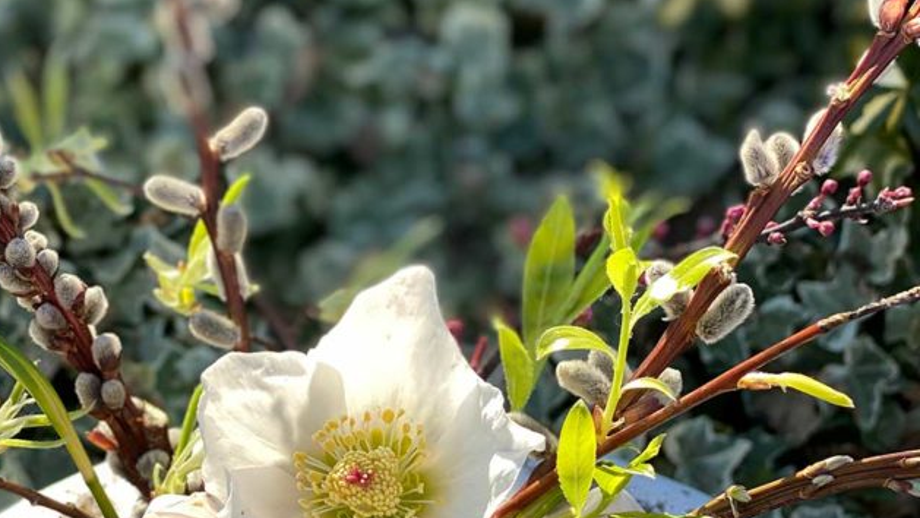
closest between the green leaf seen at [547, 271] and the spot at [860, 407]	The green leaf seen at [547, 271]
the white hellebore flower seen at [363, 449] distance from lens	48.8cm
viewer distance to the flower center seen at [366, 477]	48.1cm
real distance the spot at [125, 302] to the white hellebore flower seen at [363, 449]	22.8cm
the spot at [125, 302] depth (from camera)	69.8cm
